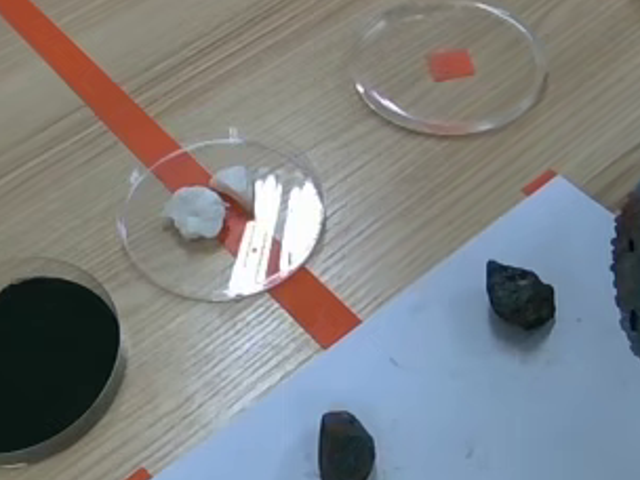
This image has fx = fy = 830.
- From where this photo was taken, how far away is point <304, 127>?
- 380mm.
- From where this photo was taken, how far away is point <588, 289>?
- 333mm.
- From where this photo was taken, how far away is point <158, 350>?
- 317mm.
